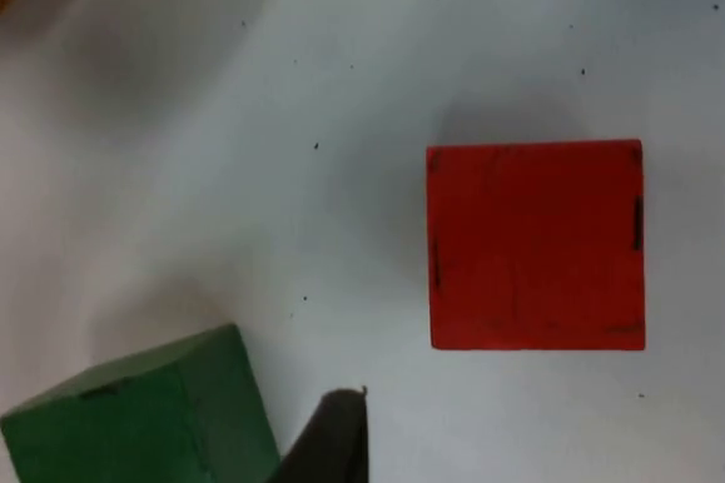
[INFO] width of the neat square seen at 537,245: 5 cm
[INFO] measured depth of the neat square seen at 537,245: 18 cm
